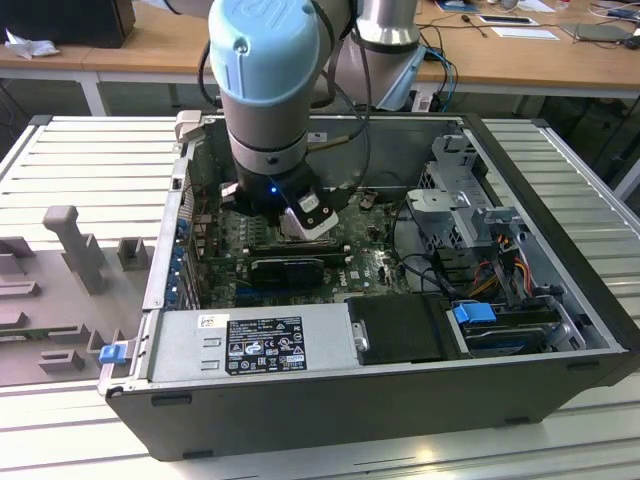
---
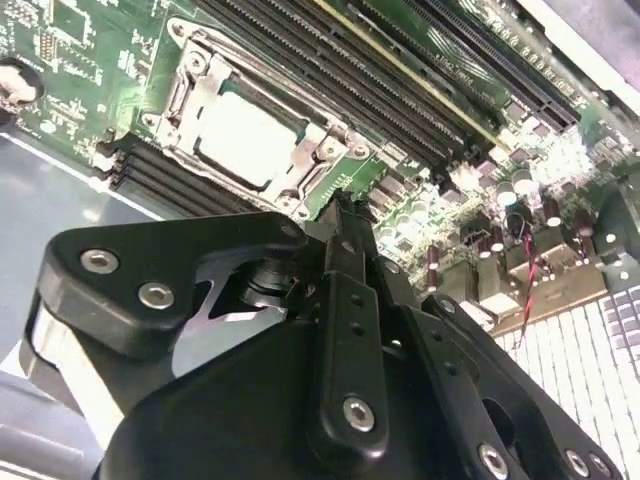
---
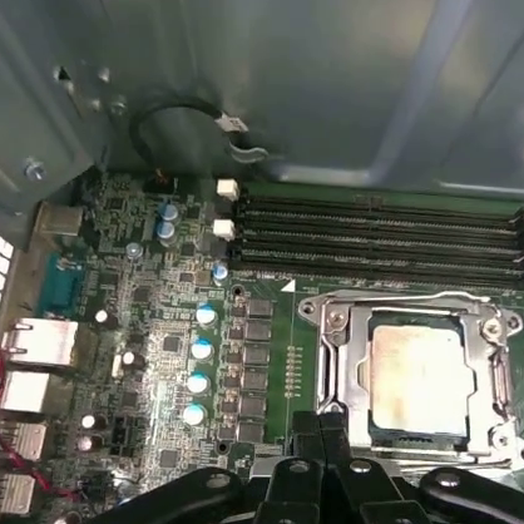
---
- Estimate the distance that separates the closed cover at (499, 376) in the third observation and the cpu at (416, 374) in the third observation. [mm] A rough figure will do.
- I'd say 37 millimetres.
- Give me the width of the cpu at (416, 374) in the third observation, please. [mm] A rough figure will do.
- The cpu at (416, 374) in the third observation: about 45 millimetres.
